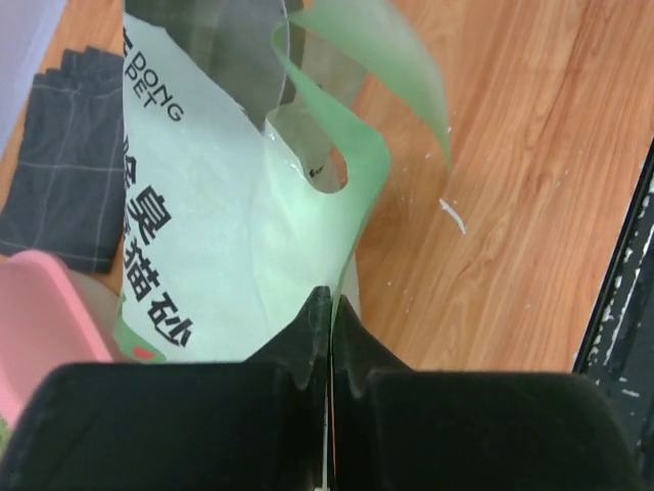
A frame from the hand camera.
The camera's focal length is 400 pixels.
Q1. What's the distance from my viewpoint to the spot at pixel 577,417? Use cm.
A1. 3.2

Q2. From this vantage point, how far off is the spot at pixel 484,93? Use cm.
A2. 32.0

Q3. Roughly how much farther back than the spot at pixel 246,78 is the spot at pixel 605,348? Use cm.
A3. 8.9

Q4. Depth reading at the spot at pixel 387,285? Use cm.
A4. 32.1

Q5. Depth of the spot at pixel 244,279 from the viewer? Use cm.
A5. 18.5

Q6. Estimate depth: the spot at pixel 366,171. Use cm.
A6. 16.6

